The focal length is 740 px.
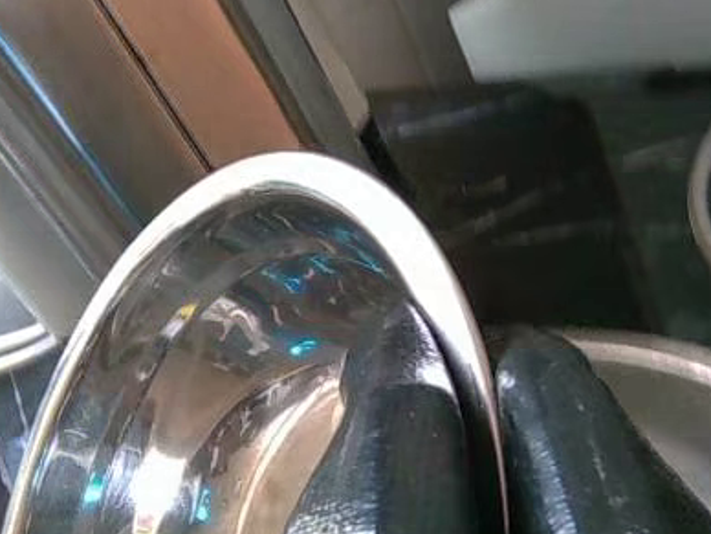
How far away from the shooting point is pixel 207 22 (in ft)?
0.76

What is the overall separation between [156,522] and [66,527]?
0.067 ft

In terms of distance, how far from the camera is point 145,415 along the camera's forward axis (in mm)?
169

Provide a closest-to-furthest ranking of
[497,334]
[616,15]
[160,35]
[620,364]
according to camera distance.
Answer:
1. [497,334]
2. [620,364]
3. [160,35]
4. [616,15]

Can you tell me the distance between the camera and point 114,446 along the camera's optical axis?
0.17 metres

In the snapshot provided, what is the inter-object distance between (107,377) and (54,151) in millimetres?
102

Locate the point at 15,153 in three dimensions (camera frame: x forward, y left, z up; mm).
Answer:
(236, 109, 36)

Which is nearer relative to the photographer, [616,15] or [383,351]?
[383,351]

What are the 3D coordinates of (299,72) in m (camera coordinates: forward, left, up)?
(0.255, 0.019, 0.066)

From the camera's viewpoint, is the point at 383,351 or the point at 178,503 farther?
the point at 178,503

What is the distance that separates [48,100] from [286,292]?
0.13m

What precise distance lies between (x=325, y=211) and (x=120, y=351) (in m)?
0.08

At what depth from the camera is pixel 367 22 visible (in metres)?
0.56

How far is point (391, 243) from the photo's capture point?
3.69 inches

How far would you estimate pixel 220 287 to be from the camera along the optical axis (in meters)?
0.15

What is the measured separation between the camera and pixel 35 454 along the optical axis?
16.6cm

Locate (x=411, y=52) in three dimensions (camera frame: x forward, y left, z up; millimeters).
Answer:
(582, -44, 167)

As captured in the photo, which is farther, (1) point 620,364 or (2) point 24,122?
(2) point 24,122

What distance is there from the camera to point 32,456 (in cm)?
16.6

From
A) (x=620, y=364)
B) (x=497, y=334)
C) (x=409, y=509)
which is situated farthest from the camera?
(x=620, y=364)

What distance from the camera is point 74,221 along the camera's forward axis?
0.822 ft

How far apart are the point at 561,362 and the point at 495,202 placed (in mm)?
272
